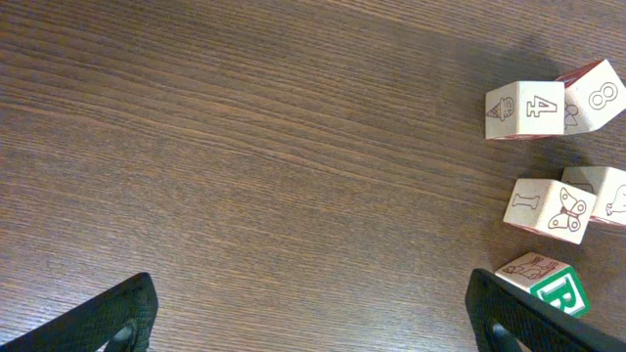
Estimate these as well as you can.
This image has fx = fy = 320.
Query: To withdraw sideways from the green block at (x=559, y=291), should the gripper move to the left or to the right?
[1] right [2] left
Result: 2
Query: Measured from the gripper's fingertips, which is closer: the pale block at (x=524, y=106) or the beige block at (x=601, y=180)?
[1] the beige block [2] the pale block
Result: 2
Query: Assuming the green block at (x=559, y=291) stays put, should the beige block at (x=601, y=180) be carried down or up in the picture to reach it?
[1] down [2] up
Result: 1
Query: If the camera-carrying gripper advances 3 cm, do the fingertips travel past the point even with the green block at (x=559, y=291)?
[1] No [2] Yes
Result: 1
